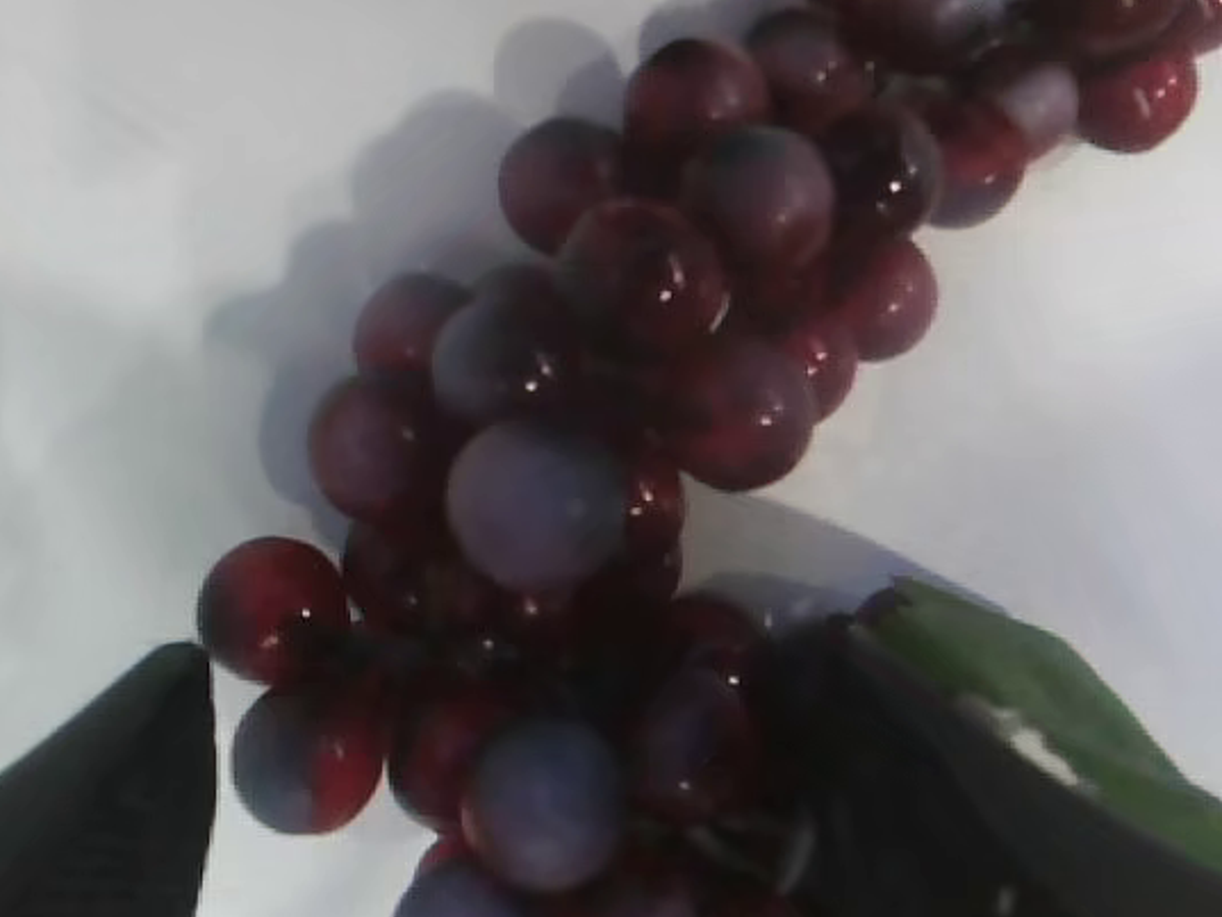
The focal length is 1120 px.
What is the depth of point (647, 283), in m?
0.123
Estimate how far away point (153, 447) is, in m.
0.168
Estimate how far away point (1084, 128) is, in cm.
17.1
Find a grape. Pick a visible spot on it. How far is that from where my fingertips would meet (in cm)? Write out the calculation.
Where the fingertips would meet: at (515, 719), depth ≈ 12.0 cm
Grape: at (547, 792), depth ≈ 11.7 cm
Ahead = object depth - fingertip depth = 11.7 - 12.0 = -0.3 cm
Right of the fingertips ≈ 0.3 cm
Down from the fingertips ≈ 0.7 cm
Total distance = √(ahead² + right² + down²) = √((-0.3)² + 0.3² + 0.7²) = 0.8 cm
